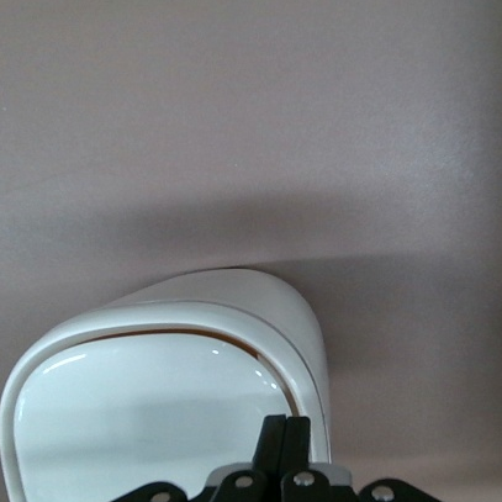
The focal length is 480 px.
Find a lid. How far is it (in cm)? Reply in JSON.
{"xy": [120, 413], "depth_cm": 18.1}
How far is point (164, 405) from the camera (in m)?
0.180
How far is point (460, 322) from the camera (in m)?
0.309
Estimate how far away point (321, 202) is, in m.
0.300
